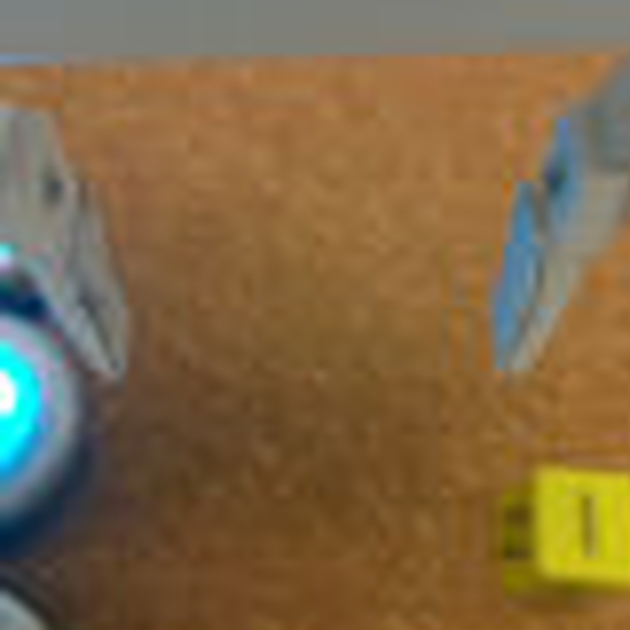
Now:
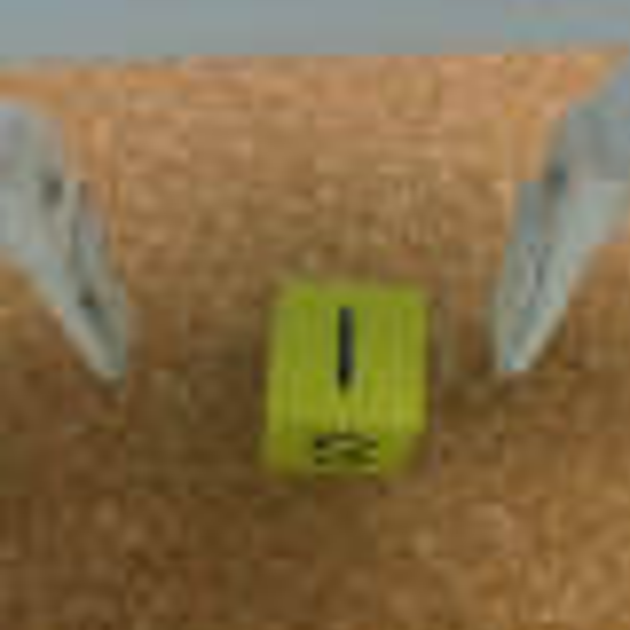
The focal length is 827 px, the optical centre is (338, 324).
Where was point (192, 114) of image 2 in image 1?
[421, 296]
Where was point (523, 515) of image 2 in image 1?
out of view
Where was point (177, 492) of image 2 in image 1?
[443, 608]
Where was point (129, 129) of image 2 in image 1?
[377, 307]
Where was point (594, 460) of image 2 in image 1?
out of view
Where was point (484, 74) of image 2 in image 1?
out of view
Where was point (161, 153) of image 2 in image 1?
[402, 329]
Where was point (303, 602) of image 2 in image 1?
out of view
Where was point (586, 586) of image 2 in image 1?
out of view
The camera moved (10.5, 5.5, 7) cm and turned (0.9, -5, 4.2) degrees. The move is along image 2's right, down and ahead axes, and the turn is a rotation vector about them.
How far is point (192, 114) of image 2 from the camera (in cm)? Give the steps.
Match in image 1: (421, 296)
Lens distortion: small
Corrected for the turn = (421, 296) rotated by (-0.9, 5, -4.2) degrees = (493, 300)
Shift in x = 493 - 192 = 301 px
Pixels from centre = 493 - 338 = 155 px
Depth = (focal length * move right - pixels from centre * move ahead) / shift = (827 * 10.5 - 155 * 7) / 301 = (8683.5 - 1085) / 301 = 7598.5 / 301 = 25.2 cm
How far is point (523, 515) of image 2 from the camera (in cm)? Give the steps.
Match in image 1: out of view, so can't triangulate
Estimated depth: about 20.6 cm
